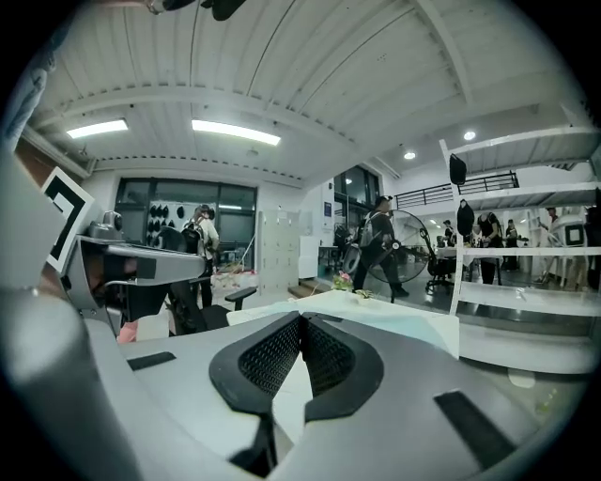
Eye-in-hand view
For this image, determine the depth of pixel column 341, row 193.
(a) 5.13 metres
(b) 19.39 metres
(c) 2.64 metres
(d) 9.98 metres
(a) 5.13 metres
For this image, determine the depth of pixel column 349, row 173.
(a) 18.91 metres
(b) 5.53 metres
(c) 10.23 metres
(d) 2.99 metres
(b) 5.53 metres
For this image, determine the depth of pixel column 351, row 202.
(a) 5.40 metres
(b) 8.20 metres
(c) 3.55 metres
(a) 5.40 metres
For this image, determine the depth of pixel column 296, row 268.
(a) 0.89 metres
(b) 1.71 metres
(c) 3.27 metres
(c) 3.27 metres
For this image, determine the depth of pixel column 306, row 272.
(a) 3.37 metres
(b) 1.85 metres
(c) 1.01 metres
(a) 3.37 metres
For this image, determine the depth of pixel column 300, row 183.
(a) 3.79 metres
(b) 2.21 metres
(a) 3.79 metres
